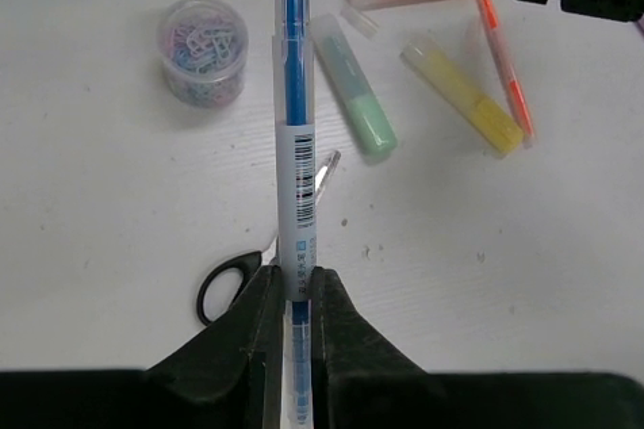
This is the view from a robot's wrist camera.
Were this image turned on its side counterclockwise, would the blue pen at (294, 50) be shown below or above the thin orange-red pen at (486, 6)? Below.
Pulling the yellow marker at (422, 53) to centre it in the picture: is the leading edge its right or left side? Left.
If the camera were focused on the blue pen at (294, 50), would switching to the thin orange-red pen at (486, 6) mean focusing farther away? Yes.
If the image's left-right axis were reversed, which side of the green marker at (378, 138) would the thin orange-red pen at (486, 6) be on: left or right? Left.
